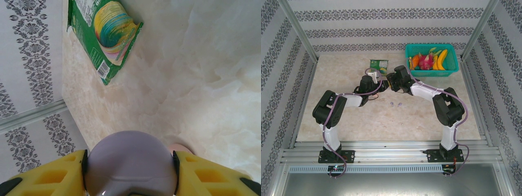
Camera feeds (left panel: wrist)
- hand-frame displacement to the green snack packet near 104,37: left by 35 mm, up by 55 mm, forward by 158 mm
